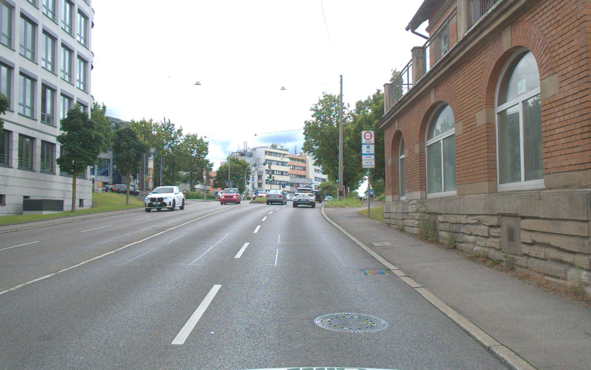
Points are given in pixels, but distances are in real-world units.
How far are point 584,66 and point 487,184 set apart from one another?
12.1ft

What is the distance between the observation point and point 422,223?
45.5 ft

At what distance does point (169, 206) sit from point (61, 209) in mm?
6647

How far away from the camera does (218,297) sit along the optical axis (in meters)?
7.11

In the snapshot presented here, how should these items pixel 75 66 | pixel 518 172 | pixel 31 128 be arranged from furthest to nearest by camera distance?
pixel 75 66, pixel 31 128, pixel 518 172

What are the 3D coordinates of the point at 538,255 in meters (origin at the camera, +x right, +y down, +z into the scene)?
(3.81, 1.05, 7.84)

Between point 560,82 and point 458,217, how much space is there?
15.6ft

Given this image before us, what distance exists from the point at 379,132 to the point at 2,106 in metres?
17.1

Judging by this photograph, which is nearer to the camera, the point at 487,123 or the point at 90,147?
the point at 487,123

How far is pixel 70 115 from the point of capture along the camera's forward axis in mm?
31757

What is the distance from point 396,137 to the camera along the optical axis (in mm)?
18618

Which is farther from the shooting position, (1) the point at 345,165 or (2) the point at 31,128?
(1) the point at 345,165

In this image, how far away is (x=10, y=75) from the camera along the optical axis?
96.5 ft

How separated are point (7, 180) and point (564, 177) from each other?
96.0ft

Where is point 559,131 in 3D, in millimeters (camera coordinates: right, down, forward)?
(3879, -739, 7318)

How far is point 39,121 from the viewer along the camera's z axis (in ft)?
106

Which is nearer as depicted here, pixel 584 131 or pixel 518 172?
pixel 584 131

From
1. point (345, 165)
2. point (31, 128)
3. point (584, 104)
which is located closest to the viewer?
point (584, 104)

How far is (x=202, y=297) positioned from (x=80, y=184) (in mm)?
34892

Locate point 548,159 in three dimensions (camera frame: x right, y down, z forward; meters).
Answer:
(3.85, -0.37, 7.57)

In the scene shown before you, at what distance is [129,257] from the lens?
10790mm

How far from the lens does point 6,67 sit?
94.7ft

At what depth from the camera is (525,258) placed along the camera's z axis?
828 centimetres
